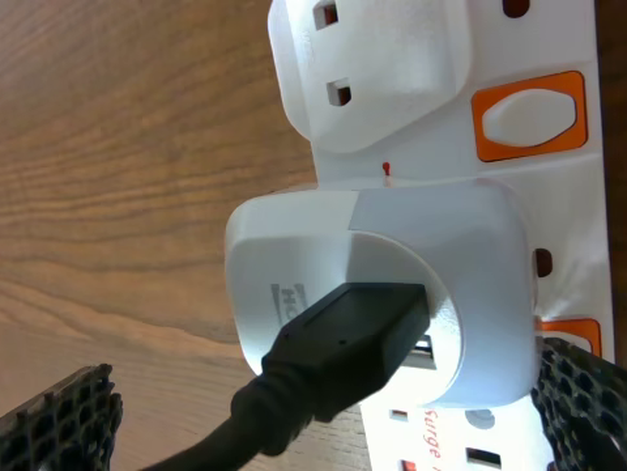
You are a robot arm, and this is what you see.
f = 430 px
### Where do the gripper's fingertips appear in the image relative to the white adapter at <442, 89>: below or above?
Below.

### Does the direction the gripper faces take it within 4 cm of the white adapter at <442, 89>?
No.

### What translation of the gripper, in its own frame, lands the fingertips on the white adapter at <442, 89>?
Right: 2.9 cm, up: 6.2 cm, forward: 2.3 cm.

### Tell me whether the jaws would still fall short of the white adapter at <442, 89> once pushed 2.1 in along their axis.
No.

